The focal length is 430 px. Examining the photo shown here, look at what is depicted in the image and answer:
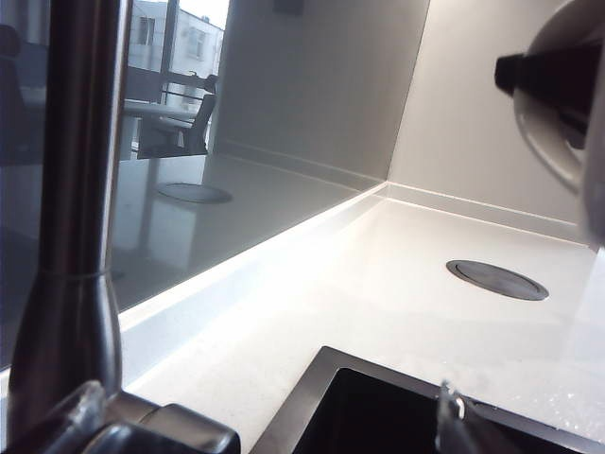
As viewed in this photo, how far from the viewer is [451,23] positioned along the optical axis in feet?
3.857

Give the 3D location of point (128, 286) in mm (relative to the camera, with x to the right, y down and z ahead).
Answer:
(-139, 44, 328)

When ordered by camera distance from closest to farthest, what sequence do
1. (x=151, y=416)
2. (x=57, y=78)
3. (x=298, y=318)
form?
(x=57, y=78)
(x=151, y=416)
(x=298, y=318)

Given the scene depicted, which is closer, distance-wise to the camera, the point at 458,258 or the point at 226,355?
the point at 226,355

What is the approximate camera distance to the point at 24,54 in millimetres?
206

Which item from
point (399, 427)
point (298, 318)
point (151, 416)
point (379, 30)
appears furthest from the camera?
point (379, 30)

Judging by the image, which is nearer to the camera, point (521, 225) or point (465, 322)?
point (465, 322)

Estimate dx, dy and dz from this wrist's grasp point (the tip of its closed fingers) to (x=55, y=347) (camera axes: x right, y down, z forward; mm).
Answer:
(-82, 5, 59)

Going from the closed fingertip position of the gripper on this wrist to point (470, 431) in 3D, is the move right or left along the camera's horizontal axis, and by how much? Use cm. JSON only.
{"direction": "right", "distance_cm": 4.0}

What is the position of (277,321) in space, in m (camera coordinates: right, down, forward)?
(-0.036, 0.101, 0.464)

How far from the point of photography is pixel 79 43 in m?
0.134

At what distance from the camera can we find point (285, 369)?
0.381 meters

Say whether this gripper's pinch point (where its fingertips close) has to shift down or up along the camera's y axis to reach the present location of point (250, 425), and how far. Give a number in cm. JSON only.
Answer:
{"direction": "down", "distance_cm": 10.2}

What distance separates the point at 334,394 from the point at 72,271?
0.880ft

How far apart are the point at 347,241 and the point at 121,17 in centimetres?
70.9

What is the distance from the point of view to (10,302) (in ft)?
0.779

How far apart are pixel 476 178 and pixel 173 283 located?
1066mm

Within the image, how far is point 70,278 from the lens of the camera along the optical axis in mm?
153

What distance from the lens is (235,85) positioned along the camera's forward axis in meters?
0.406

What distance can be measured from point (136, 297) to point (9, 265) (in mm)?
118

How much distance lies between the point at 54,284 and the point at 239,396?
0.215 metres

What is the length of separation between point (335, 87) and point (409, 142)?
660mm

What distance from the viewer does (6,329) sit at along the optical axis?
23.9 centimetres

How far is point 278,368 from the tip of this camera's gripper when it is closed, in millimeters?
299

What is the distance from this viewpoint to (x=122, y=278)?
1.047ft

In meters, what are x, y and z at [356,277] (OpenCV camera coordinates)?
(0.070, 0.075, 0.647)

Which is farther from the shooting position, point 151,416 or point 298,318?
point 298,318
